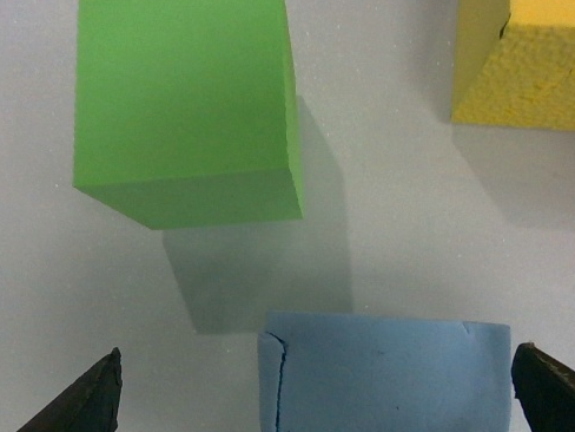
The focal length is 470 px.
Q1. Which side of the frame, right or left, would you cut away to lose the yellow cube near 547,48 while keeping the green cube near 185,113?
A1. right

Q2. Would a coin placed midway between the yellow cube near 547,48 and the green cube near 185,113 be on the right of the green cube near 185,113 in the photo?
A2. yes

